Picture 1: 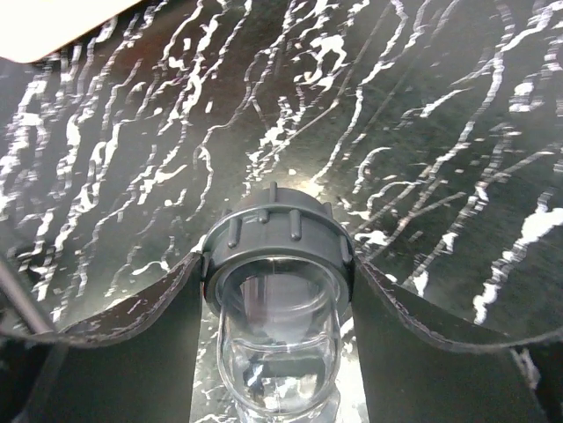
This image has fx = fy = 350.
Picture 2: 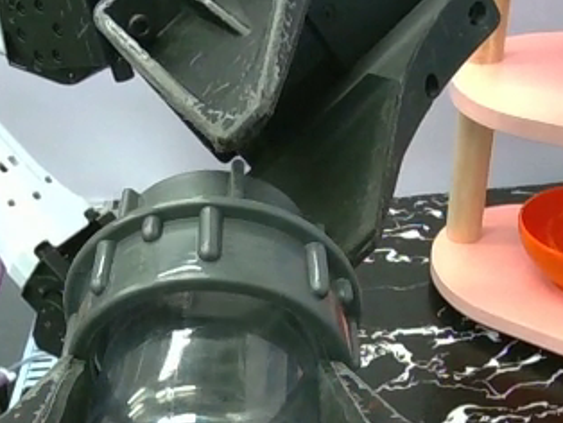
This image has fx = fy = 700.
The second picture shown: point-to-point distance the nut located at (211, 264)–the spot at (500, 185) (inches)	28.4
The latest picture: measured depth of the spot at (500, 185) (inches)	31.8
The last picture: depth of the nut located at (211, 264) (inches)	5.3
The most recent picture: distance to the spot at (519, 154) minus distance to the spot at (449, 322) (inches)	7.5
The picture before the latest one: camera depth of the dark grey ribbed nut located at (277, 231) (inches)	4.9
